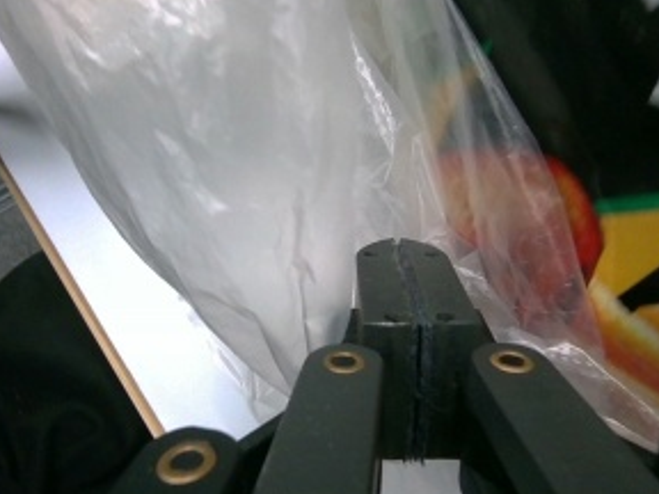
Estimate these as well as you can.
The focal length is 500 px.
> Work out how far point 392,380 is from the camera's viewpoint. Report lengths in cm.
8.3 cm
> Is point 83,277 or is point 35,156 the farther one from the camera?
point 35,156
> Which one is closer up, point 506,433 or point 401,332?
point 506,433
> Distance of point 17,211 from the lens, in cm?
116.9 cm
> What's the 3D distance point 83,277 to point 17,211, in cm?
115.5 cm
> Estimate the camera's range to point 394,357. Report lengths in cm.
8.3 cm
